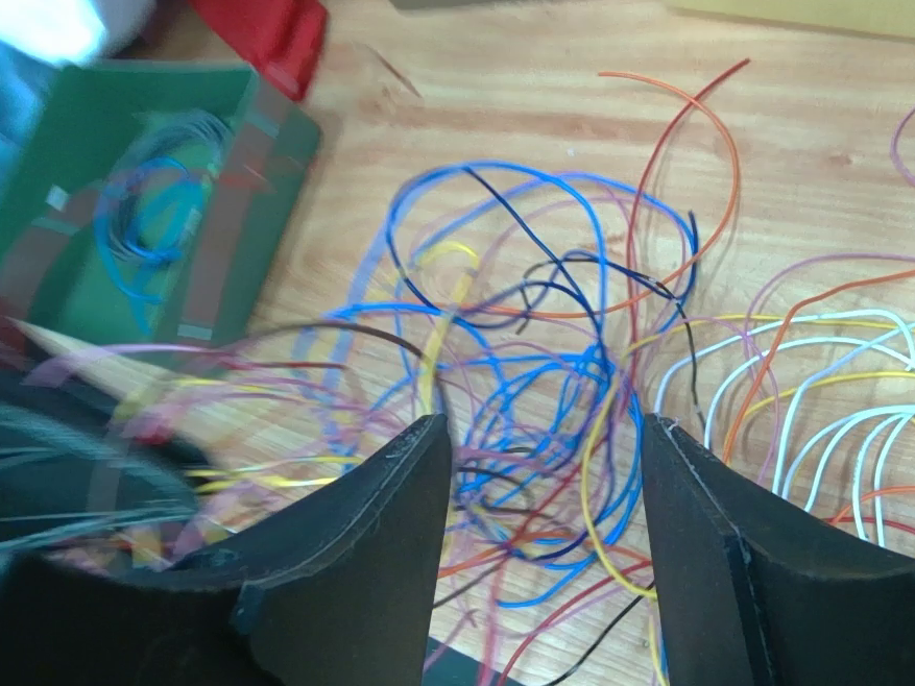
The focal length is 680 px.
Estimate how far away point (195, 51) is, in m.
0.522
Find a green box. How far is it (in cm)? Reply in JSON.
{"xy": [40, 270], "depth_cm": 47.3}
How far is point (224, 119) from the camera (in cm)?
47.4
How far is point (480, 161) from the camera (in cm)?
37.8
